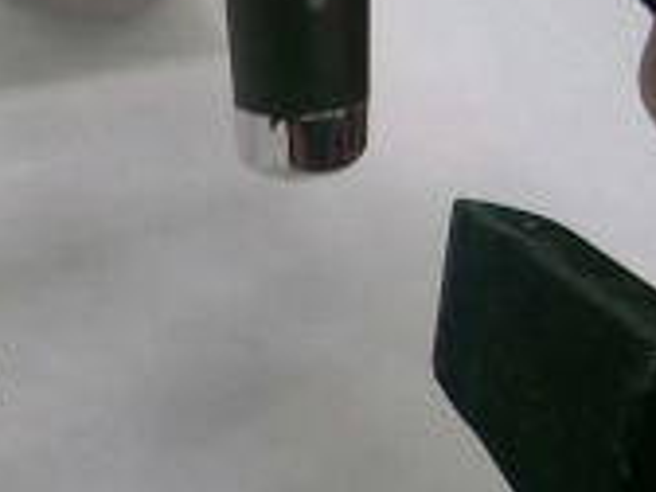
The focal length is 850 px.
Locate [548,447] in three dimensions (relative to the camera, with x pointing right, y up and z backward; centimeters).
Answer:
(2.1, -2.0, -9.2)

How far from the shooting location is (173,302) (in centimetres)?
21.1

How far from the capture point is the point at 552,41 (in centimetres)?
43.0

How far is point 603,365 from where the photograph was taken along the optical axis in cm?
8.5

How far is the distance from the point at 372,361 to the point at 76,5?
0.134 m

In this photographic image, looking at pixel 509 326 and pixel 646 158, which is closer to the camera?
pixel 509 326

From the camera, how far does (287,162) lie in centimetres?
12.9

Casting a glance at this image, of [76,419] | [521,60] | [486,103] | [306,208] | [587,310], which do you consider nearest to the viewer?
[587,310]

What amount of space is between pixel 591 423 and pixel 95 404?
0.124 meters

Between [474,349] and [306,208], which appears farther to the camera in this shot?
[306,208]

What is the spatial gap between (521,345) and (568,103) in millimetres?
328

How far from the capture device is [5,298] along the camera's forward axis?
0.180 meters

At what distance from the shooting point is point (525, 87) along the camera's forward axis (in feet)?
1.281

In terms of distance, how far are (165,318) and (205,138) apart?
2.54 inches

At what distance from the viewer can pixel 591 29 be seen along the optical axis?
46.4 cm

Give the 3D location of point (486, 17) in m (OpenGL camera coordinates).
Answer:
(0.067, 0.101, -0.402)

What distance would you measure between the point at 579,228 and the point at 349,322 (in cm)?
14.6

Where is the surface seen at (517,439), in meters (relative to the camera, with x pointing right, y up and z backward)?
(0.019, -0.021, -0.097)

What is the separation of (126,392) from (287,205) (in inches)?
3.47

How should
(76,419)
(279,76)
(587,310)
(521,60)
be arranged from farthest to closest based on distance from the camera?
(521,60) > (76,419) > (279,76) > (587,310)

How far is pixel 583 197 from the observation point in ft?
1.229

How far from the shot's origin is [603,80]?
0.440 m

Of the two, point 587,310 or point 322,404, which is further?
point 322,404
